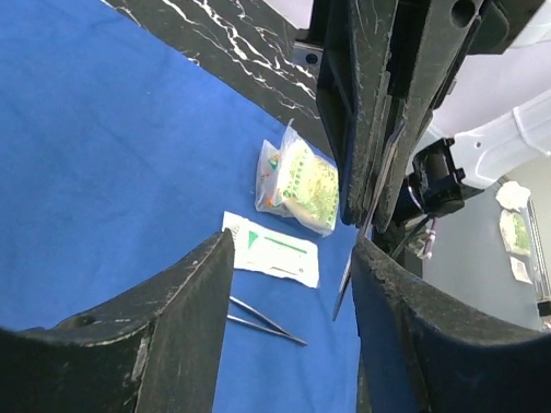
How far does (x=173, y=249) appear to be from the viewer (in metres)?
0.397

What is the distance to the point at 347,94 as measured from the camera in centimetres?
16.6

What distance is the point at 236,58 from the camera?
0.557m

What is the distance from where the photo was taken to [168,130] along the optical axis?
1.451ft

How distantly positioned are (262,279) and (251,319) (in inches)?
1.74

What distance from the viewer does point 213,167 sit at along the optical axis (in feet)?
1.508

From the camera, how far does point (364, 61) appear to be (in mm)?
144

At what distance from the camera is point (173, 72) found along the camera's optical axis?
0.474 metres

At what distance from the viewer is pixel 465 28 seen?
0.140 metres

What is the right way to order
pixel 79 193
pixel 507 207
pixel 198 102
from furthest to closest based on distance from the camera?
pixel 507 207
pixel 198 102
pixel 79 193

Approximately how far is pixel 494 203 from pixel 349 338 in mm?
564

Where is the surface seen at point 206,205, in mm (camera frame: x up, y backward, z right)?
(1, -436, -70)

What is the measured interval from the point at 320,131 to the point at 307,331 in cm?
28.6

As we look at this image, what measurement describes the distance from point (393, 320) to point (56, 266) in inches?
12.38

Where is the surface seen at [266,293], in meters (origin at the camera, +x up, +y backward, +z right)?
(-0.088, -0.440, -0.009)

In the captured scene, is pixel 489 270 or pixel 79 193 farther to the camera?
pixel 489 270

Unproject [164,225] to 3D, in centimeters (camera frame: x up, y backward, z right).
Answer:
(-1.7, -40.1, -10.2)

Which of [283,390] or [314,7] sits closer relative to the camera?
[314,7]

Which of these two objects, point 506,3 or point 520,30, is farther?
point 520,30

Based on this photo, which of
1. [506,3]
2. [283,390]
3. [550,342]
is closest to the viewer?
[550,342]

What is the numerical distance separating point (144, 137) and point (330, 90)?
0.275 meters

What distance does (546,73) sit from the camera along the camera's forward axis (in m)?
0.699

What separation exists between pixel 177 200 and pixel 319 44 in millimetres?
259
